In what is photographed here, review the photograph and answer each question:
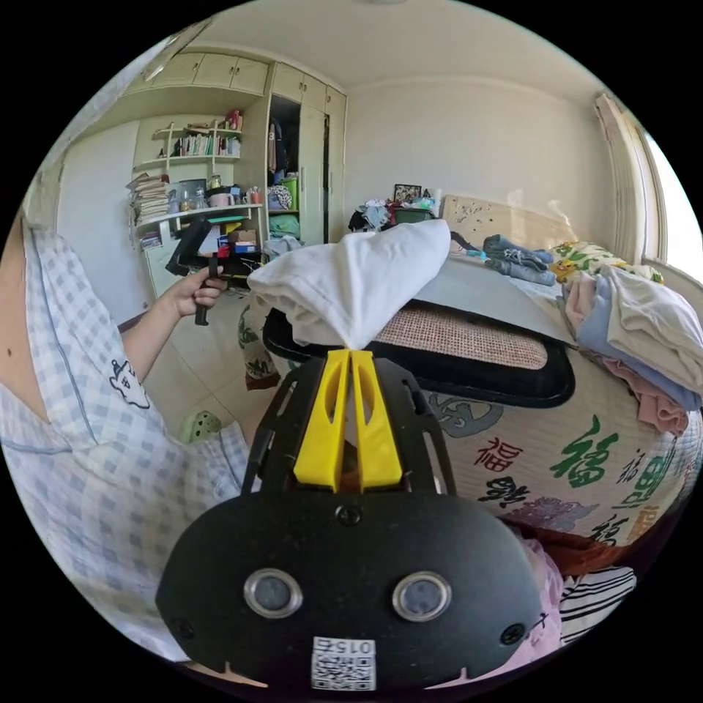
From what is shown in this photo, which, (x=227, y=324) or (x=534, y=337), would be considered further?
(x=227, y=324)

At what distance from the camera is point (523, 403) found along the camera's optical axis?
16.0cm

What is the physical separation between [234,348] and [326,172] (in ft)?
8.451

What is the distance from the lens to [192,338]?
1263mm

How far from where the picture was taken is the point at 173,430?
640 mm

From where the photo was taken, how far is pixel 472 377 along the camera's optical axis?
185 mm

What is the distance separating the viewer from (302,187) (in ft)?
6.425

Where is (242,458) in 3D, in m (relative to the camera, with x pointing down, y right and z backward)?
(0.175, -0.186, -0.302)

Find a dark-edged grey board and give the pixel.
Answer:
(483, 292)

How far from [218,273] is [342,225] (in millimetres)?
2933

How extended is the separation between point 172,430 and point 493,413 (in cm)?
104.6

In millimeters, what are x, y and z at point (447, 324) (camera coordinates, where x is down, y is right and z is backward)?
(-38, 114, -227)

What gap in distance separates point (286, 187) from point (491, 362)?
9.288 ft

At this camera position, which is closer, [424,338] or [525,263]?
[424,338]

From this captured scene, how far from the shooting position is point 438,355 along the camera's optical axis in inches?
7.98

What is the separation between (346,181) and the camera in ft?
7.816

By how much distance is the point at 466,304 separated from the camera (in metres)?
0.242

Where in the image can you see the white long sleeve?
(351, 285)

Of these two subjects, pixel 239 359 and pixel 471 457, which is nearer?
pixel 471 457
